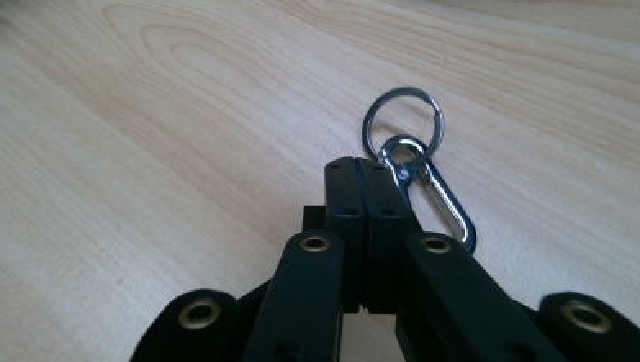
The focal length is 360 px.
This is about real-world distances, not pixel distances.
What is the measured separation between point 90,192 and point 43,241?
22 millimetres

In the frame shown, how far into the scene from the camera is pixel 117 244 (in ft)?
0.410

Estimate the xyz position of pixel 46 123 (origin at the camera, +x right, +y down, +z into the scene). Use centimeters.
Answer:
(-11.6, -2.4, 15.1)

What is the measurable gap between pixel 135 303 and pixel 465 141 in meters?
0.128

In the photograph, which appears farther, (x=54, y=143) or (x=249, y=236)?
(x=54, y=143)

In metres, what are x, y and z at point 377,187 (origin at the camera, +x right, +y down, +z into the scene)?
(0.014, 0.002, 0.087)

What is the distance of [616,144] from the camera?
0.127 meters

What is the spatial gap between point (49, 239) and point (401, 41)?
159 millimetres

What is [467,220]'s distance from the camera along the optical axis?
11.8cm

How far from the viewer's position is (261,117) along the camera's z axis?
5.66 inches

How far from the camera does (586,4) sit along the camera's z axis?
0.515ft

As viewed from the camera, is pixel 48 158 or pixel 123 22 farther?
pixel 123 22

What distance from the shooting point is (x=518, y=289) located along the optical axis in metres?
0.109

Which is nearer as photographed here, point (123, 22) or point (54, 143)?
point (54, 143)

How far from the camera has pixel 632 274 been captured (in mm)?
108

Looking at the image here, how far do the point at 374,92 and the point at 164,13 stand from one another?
114mm

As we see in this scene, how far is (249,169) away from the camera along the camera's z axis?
13.4 cm

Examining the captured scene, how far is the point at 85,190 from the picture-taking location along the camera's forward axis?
5.33 inches

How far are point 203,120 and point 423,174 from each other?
0.089m

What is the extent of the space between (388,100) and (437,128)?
2.3 centimetres

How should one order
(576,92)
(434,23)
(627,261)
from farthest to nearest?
(434,23)
(576,92)
(627,261)

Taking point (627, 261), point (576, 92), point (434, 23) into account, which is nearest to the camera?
point (627, 261)

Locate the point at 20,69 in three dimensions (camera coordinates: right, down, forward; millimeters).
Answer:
(-140, -52, 166)
